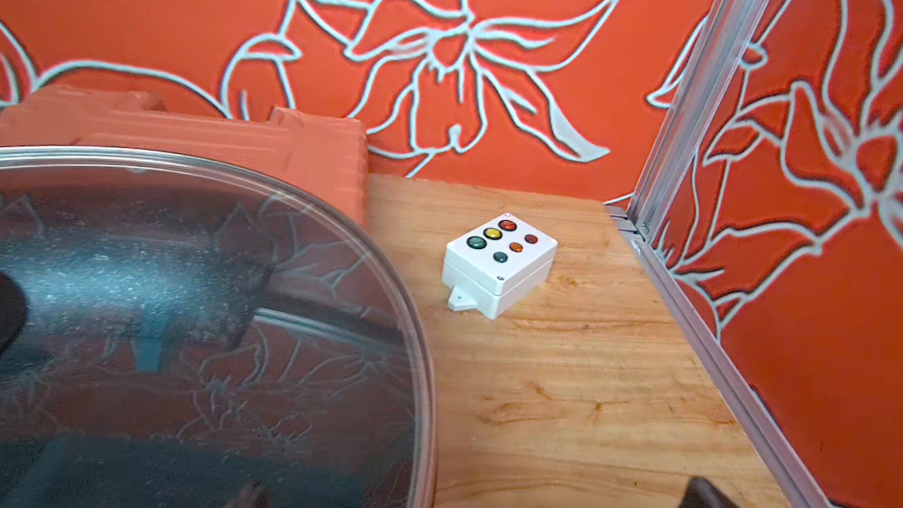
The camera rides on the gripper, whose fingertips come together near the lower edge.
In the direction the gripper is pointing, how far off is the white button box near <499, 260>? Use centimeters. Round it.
23 cm.
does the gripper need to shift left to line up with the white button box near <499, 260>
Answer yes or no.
No.
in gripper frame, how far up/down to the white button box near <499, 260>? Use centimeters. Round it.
Down 6 cm.
